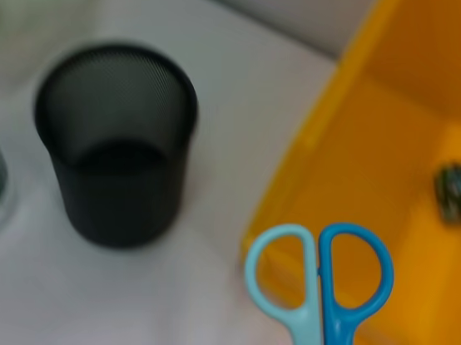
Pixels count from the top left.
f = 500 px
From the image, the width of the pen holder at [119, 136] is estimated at 7.6 centimeters.
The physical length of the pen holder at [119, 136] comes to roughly 12.3 centimeters.
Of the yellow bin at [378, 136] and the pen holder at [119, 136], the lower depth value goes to the pen holder.
